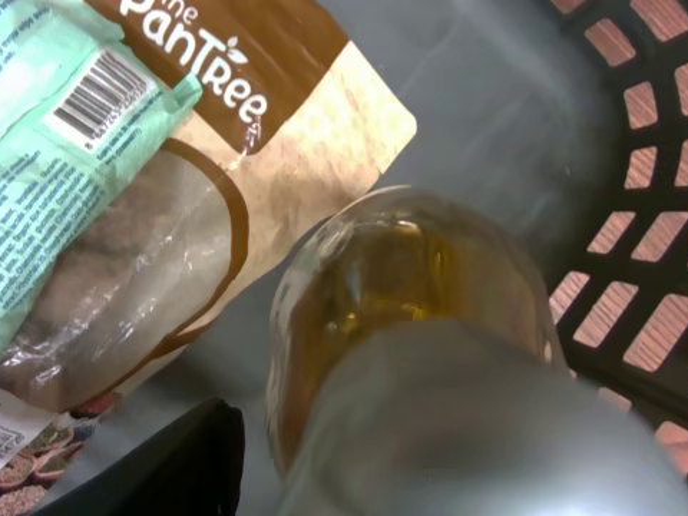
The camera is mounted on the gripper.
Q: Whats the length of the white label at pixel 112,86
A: 1.1 in.
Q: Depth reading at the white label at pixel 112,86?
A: 5.1 in.
